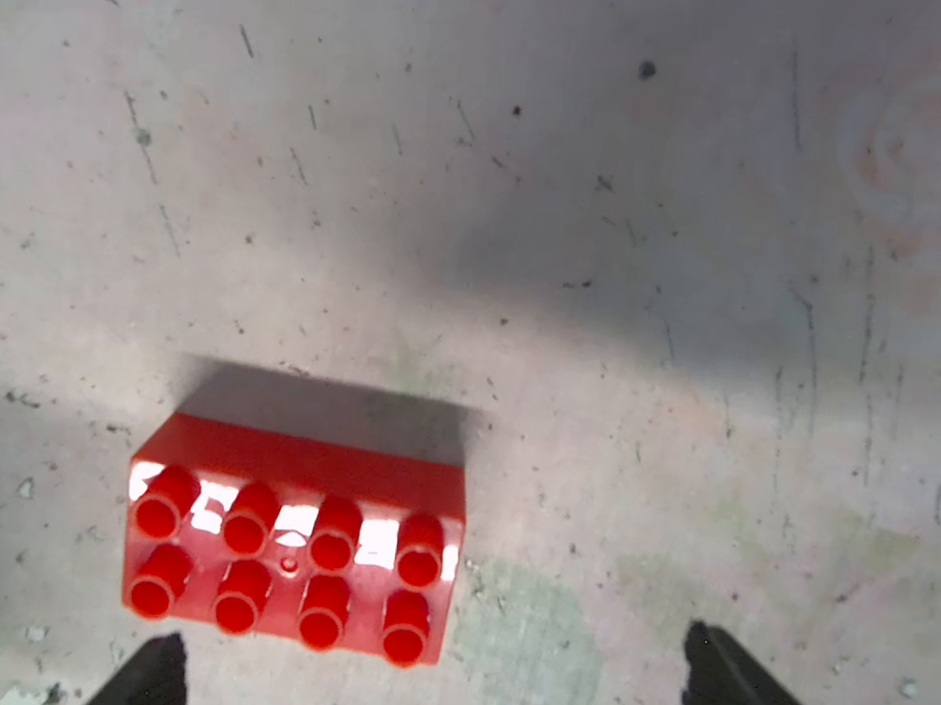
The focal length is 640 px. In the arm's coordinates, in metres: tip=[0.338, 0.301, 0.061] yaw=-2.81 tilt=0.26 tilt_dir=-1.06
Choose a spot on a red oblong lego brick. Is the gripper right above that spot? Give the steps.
Red oblong lego brick: pixel (293, 552)
Spot straight below the gripper: (428, 559)
Error right in the picture: about -0.026 m
Error up in the picture: about -0.002 m
Picture right, in the arm's axes = (cos(yaw), sin(yaw)) = (cos(-2.81), sin(-2.81)) = (-0.946, -0.326)
Picture up, in the arm's axes = (-sin(yaw), cos(yaw)) = (0.326, -0.946)
Move = error right * picture right + error up * picture up = -0.026 * (-0.946, -0.326) + (-0.002) * (0.326, -0.946) = (0.024, 0.010) m
Target = tip + move = (0.338, 0.301) + (0.024, 0.010) = (0.362, 0.311) m
Length of the move = sqrt(0.024^2 + 0.010^2) = 0.026 m
Lined up (within 0.02 m)? 0.026 >= 0.02, so no
